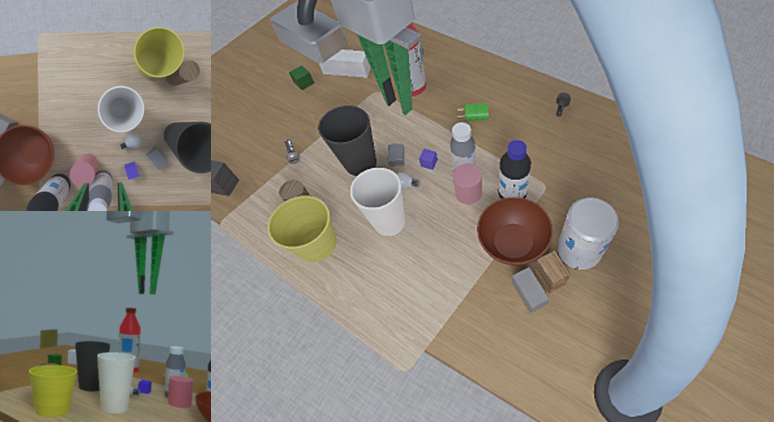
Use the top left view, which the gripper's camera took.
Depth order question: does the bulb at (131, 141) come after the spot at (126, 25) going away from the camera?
No.
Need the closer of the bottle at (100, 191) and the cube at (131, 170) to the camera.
The bottle.
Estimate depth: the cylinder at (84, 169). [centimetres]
31.4 cm.
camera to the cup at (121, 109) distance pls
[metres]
0.360 m.
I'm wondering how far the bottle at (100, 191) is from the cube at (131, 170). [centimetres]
8.7 cm.
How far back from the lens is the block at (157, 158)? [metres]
0.339 m.
